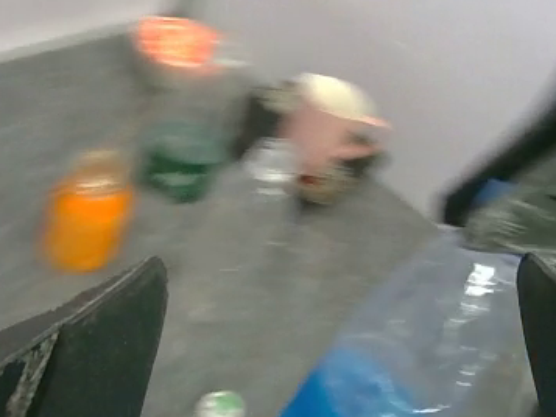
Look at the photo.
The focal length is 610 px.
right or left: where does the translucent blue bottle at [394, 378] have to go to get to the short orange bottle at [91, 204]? Left.
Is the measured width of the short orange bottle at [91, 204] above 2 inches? Yep.
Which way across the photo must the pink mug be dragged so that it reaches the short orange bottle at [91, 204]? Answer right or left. Left.
